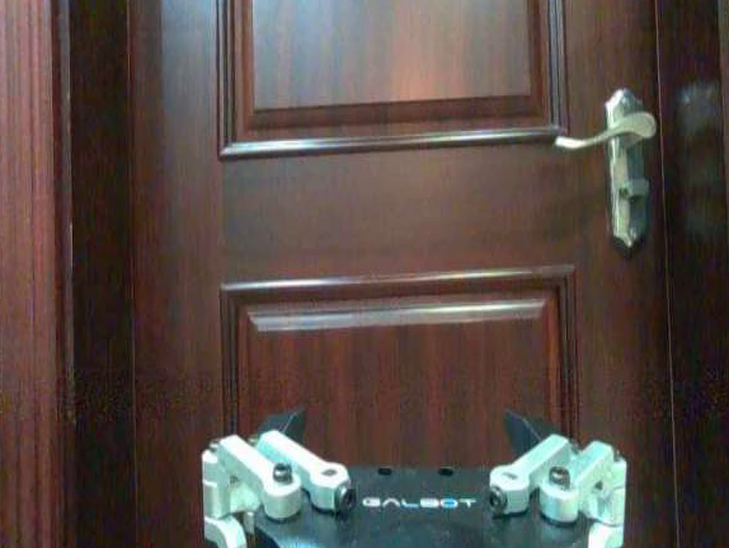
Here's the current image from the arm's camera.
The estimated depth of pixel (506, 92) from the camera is 21 inches.
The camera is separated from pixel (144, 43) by 22 inches.
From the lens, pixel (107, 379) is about 19 inches away.
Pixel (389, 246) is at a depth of 21 inches.
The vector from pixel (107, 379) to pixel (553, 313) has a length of 21 inches.
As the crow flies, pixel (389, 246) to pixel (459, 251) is 4 inches.
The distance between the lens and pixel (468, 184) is 21 inches.
